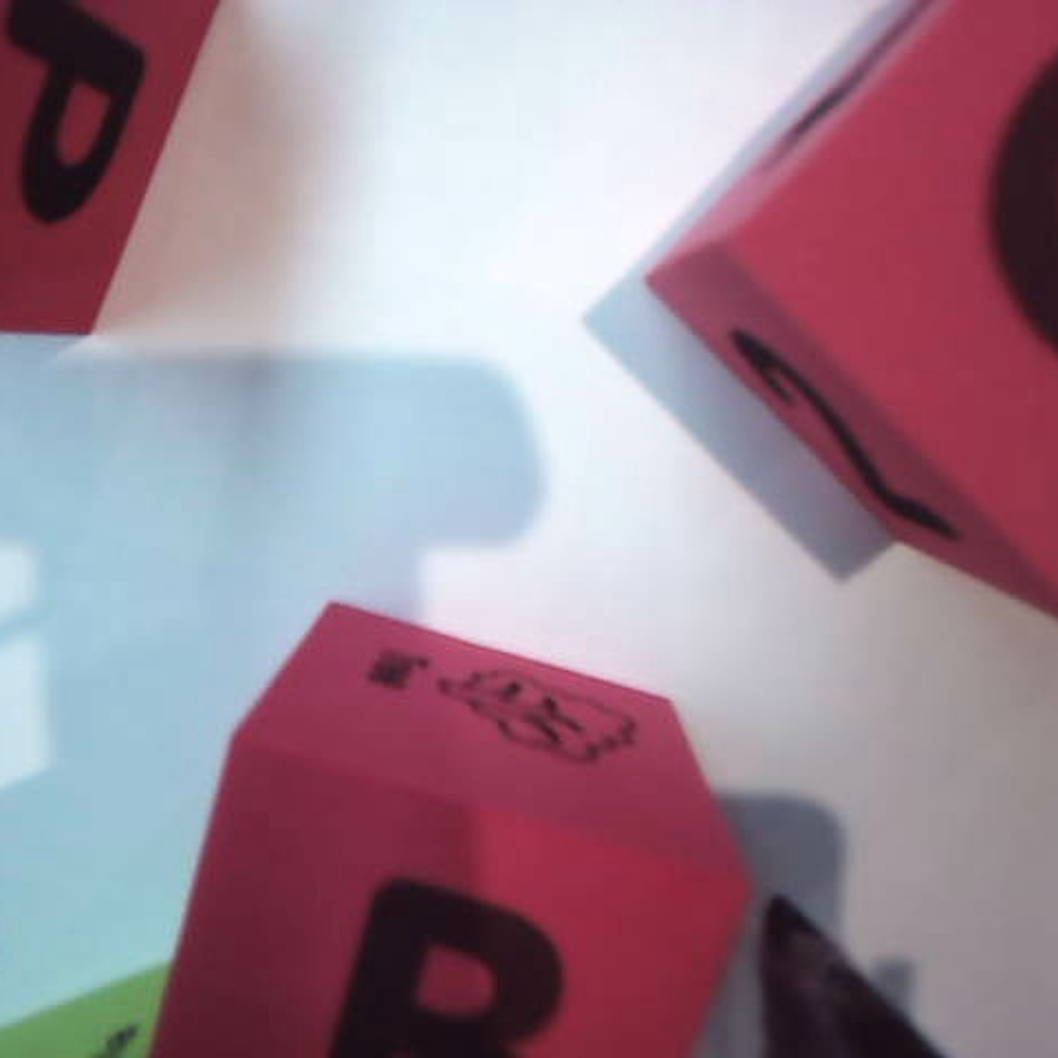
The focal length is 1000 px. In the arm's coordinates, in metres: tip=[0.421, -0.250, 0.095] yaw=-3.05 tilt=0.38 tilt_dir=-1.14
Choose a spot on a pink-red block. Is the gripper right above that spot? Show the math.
Pink-red block: pixel (472, 854)
Spot straight below the gripper: (367, 928)
Offset right in the picture ≈ 0.010 m
Offset up in the picture ≈ 0.008 m
Picture right, in the arm's axes = (cos(yaw), sin(yaw)) = (cos(-3.05), sin(-3.05)) = (-0.996, -0.091)
Picture up, in the arm's axes = (-sin(yaw), cos(yaw)) = (0.091, -0.996)
Move = offset right * picture right + offset up * picture up = 0.010 * (-0.996, -0.091) + 0.008 * (0.091, -0.996) = (-0.009, -0.009) m
New position = tip + move = (0.421, -0.250) + (-0.009, -0.009) = (0.412, -0.259) m
Length of the move = sqrt((-0.009)^2 + (-0.009)^2) = 0.013 m
Lined up (within 0.02 m)? 0.013 < 0.02, so yes
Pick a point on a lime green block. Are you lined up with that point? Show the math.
Lime green block: pixel (109, 1023)
Spot straight below the gripper: (367, 928)
Offset right in the picture ≈ -0.045 m
Offset up in the picture ≈ -0.040 m
Picture right, in the arm's axes = (cos(yaw), sin(yaw)) = (cos(-3.05), sin(-3.05)) = (-0.996, -0.091)
Picture up, in the arm's axes = (-sin(yaw), cos(yaw)) = (0.091, -0.996)
Move = offset right * picture right + offset up * picture up = -0.045 * (-0.996, -0.091) + (-0.040) * (0.091, -0.996) = (0.041, 0.044) m
New position = tip + move = (0.421, -0.250) + (0.041, 0.044) = (0.462, -0.206) m
Length of the move = sqrt(0.041^2 + 0.044^2) = 0.060 m
Lined up (within 0.02 m)? 0.060 >= 0.02, so no
